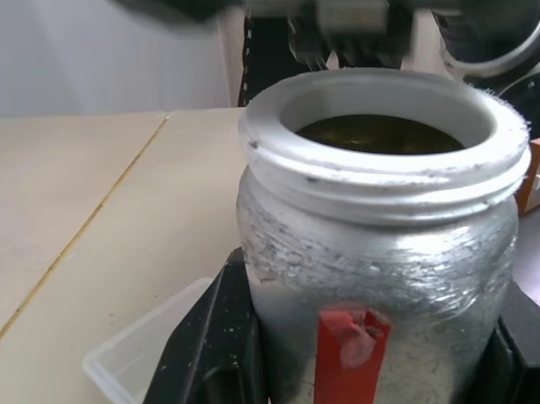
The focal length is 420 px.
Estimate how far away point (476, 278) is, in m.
0.06
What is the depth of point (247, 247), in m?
0.06
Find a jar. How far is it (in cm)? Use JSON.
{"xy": [400, 235], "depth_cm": 5.3}
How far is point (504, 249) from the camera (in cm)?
5.9
